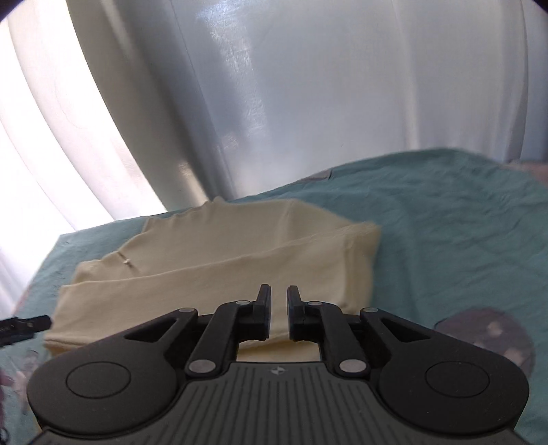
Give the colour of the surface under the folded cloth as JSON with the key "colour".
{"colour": "teal"}

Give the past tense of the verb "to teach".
Taught

Need the closer of the surface at [249, 143] and the surface at [234, 55] to the camera.
Going with the surface at [234, 55].

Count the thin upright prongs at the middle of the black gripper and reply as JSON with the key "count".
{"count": 2}

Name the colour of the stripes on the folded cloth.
No stripes; the cloth is plain.

i need the depth for the sheet at [462, 223]
About 20.6 cm from the camera.

what is distance of the surface at [131, 294] to the camera
27.1 cm from the camera.

How far apart are the sheet at [462, 223] and the surface at [249, 143] in real space, point to point?
I'd say 33.8 cm.

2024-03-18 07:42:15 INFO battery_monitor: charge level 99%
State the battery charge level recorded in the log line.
The battery charge level is 99%.

